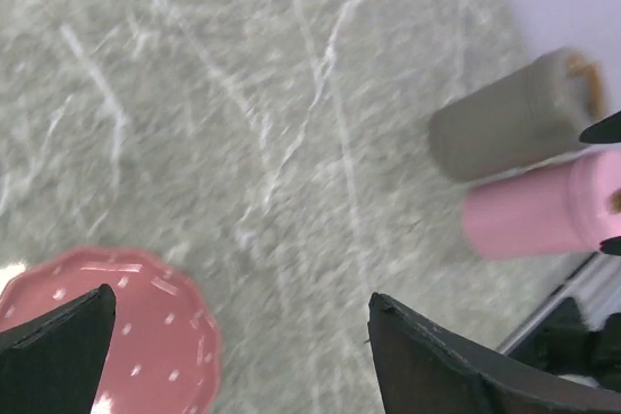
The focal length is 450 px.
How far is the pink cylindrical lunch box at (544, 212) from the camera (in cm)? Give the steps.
Physical size: about 9.7 cm
Endpoints: (540, 168), (548, 253)
Size in the image = sqrt((548 - 540)^2 + (253 - 168)^2) = 85 px
Depth = focal length * physical size / size in the image = 450 * 9.7 / 85 = 51.4 cm
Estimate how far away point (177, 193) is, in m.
0.423
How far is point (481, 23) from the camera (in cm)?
65.0
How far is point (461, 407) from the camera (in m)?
0.081
